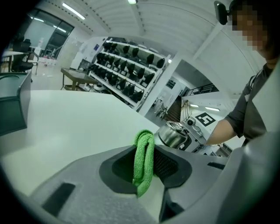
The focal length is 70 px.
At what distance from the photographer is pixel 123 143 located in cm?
19.6

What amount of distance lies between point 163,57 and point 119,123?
166.4 centimetres

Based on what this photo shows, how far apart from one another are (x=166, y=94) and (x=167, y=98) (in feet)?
1.48

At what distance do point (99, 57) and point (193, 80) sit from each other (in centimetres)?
670.0

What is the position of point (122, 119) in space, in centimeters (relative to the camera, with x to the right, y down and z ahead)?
(-9.7, 3.6, 32.0)

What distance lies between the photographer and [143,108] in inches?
77.57

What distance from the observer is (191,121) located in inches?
6.90

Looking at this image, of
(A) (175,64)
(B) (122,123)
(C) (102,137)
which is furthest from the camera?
(A) (175,64)

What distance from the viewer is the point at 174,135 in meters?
0.12

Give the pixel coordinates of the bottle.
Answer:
(173, 136)

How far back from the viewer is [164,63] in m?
1.22

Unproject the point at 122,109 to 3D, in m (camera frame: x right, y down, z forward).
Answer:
(-0.126, -0.016, 0.415)

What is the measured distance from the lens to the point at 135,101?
5.298ft

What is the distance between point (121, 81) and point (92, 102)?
4.369ft

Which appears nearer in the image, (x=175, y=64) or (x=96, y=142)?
(x=96, y=142)

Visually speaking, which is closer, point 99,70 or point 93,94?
point 93,94

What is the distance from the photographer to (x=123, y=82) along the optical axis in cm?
139.8

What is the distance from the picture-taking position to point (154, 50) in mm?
1364
